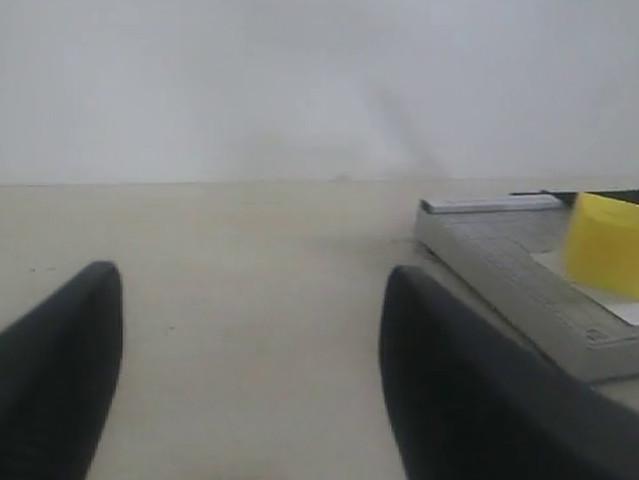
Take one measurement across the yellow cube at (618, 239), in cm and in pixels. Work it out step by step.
Real size ≈ 7.8 cm
Opposite edges: (604, 289), (629, 202)
Apparent size = √((629 − 604)² + (289 − 202)²) = 91 px
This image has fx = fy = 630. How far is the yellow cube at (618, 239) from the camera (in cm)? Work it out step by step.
Depth = focal length × real size / apparent size = 630 × 7.8 / 91 = 54.0 cm
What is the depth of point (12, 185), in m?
0.665
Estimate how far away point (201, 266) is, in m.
0.562
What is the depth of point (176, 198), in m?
0.681
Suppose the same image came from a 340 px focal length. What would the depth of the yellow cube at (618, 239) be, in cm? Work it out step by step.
Depth = focal length × real size / apparent size = 340 × 7.8 / 91 = 29.1 cm
